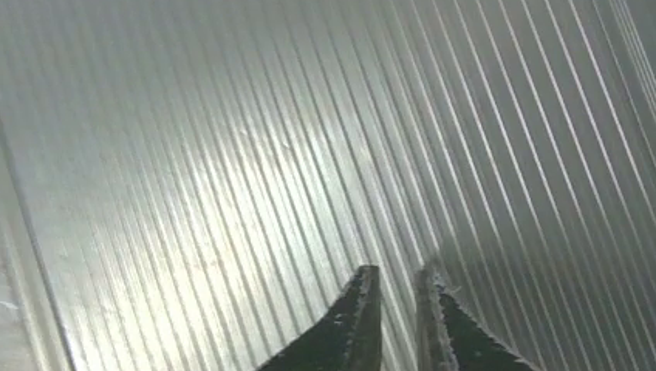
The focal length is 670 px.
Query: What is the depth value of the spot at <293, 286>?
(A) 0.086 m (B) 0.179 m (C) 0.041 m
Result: (B) 0.179 m
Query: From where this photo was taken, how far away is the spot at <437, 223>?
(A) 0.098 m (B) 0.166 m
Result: (B) 0.166 m
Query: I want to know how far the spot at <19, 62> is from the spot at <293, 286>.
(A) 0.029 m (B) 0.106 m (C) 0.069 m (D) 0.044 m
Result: (B) 0.106 m
